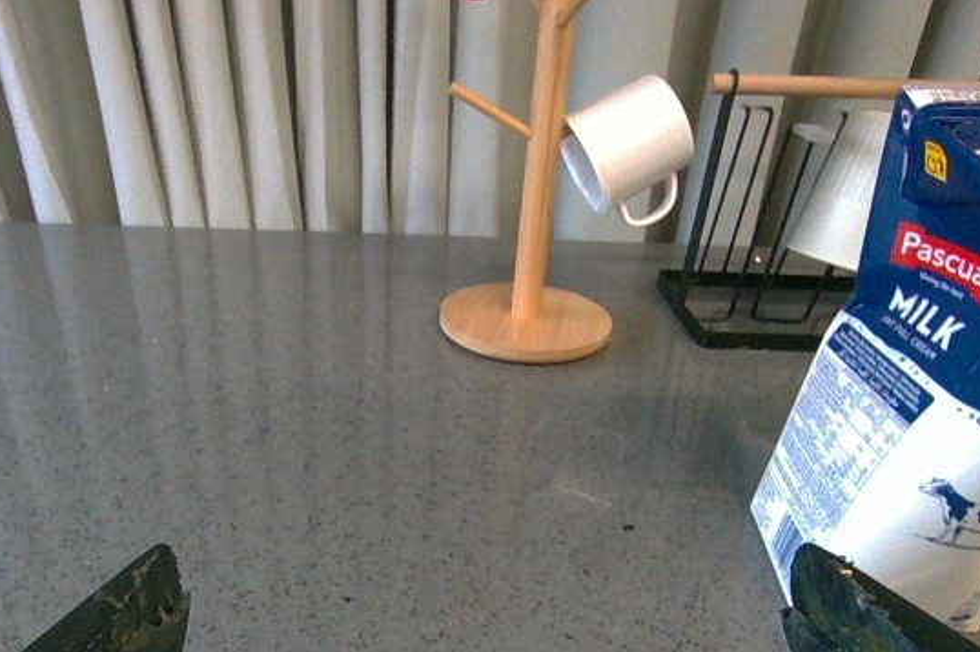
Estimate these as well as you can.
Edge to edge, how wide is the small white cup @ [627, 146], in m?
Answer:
Looks like 0.08 metres.
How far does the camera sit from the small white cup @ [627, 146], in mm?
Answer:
453 millimetres or so.
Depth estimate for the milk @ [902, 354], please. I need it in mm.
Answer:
Somewhere near 263 millimetres.
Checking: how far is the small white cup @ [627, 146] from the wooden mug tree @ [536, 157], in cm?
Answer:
They're about 6 centimetres apart.
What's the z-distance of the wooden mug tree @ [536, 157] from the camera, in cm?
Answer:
Its depth is about 47 centimetres.
